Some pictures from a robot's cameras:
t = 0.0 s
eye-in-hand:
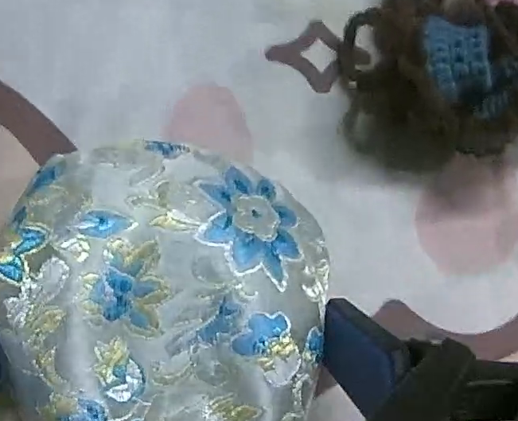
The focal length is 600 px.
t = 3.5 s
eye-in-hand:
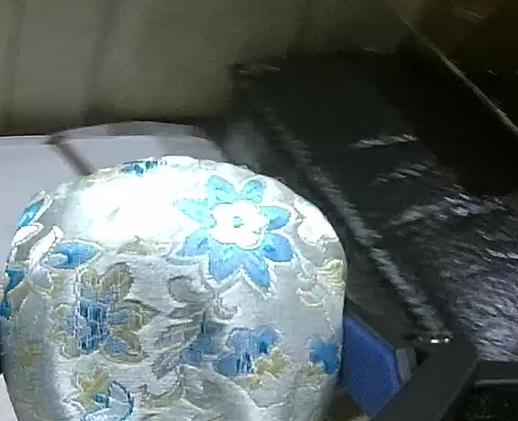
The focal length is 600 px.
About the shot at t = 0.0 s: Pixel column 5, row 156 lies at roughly 17 cm from the camera.
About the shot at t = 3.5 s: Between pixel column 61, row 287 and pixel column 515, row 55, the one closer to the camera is pixel column 61, row 287.
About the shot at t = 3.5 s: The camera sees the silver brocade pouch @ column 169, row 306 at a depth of 12 cm.
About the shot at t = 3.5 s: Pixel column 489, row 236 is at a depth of 44 cm.
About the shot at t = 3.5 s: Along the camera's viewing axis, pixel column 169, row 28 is 46 cm out.
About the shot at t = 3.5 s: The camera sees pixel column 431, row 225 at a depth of 43 cm.
